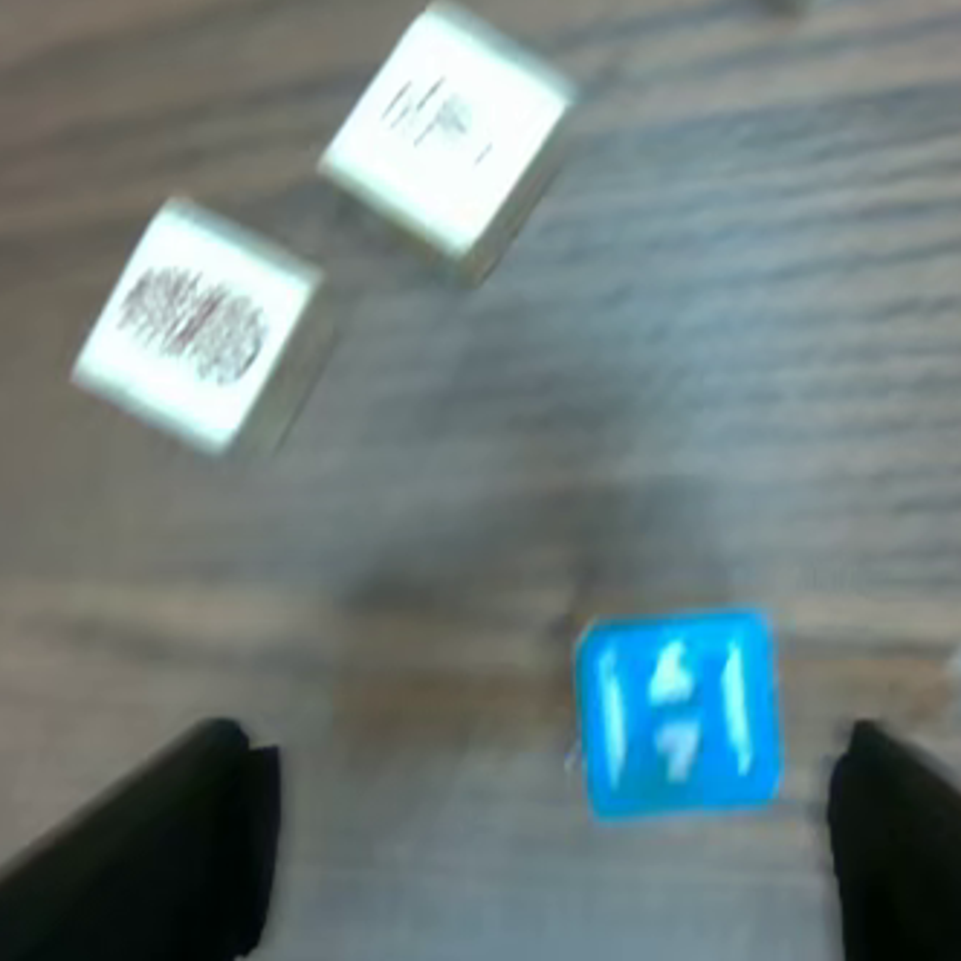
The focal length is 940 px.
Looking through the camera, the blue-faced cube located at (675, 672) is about 0.146 m away.
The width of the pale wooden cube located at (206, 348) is 0.036 m.
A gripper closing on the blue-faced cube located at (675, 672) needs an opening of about 0.030 m.
